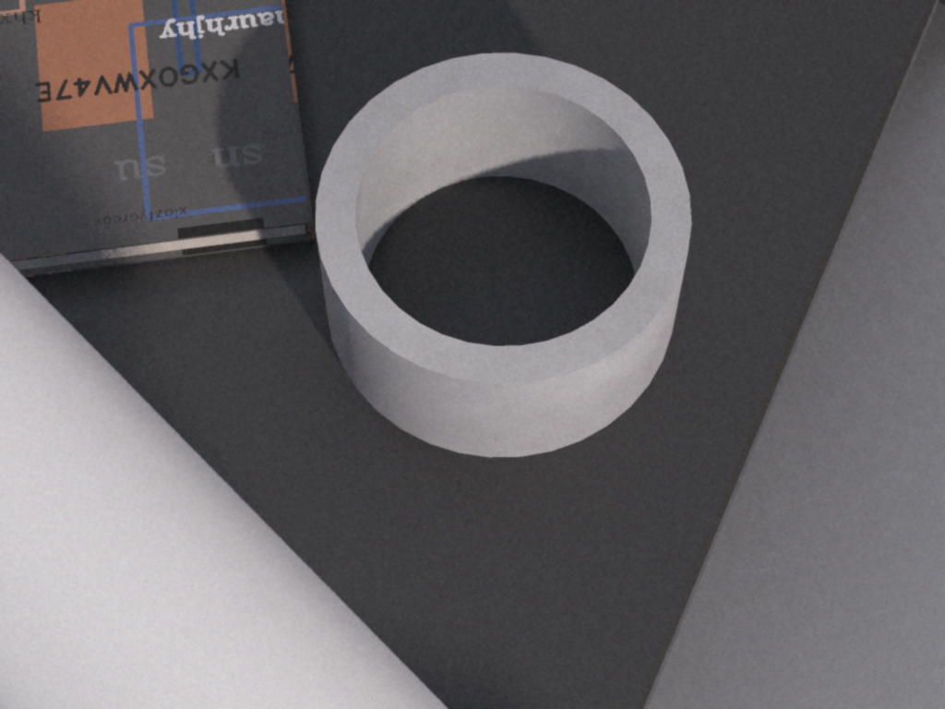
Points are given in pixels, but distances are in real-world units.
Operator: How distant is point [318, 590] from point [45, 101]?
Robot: Around 35.9 cm.
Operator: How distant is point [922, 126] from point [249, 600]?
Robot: Around 112.6 cm.
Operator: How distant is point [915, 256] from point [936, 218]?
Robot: Around 3.0 cm.
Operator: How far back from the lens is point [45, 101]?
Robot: Around 61.1 cm.
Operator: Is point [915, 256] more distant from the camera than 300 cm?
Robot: No.
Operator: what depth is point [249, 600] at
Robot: Around 27.1 cm.
